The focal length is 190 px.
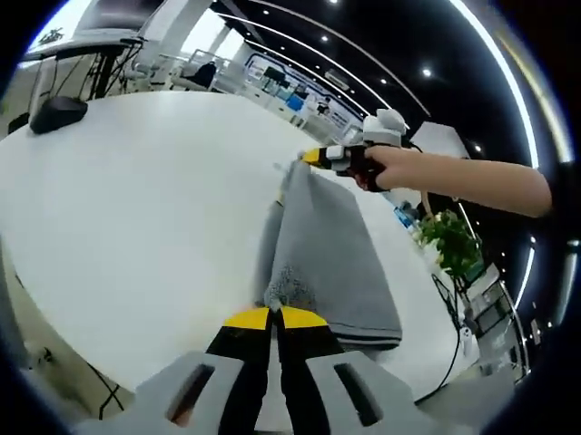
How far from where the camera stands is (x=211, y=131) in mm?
306

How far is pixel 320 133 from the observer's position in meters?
2.620

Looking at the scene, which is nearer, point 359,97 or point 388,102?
point 388,102

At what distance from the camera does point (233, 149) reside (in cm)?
30.2

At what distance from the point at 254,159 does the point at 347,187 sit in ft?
1.251

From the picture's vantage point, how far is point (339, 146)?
0.288 m

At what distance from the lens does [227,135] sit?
33.2 cm

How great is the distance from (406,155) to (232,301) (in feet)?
0.862

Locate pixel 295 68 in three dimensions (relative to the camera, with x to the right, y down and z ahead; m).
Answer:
(0.419, -4.904, 4.787)

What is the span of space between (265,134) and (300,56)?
6355mm

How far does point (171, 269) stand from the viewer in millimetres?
111

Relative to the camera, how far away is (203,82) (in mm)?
1880

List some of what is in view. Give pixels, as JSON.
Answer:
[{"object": "towel", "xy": [329, 258]}]

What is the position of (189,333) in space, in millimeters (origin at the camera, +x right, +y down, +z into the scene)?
(-55, 67, 89)

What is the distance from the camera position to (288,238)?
174mm

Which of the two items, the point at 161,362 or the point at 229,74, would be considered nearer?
the point at 161,362

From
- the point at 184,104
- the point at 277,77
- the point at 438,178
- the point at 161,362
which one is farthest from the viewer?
the point at 277,77

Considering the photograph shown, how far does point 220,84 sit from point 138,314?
9.826 ft
